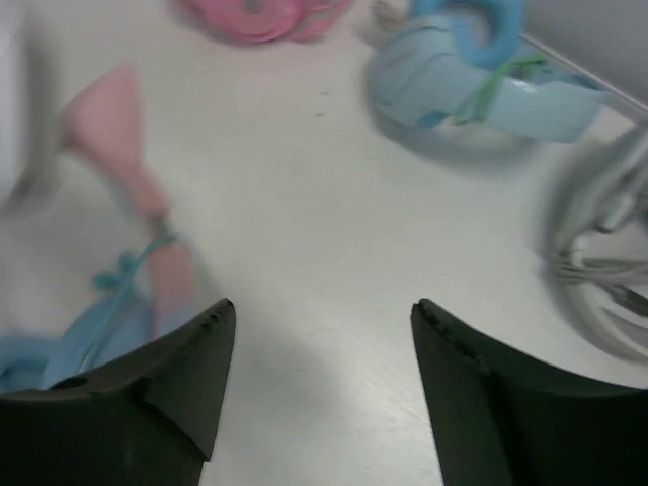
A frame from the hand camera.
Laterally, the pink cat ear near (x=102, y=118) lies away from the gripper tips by 0.109 meters to the left.
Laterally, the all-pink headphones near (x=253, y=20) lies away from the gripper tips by 0.068 meters to the left.
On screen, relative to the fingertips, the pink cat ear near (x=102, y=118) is higher.
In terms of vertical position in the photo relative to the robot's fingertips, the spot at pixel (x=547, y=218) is further up.
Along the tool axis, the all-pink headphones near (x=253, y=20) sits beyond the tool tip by 0.338 meters.
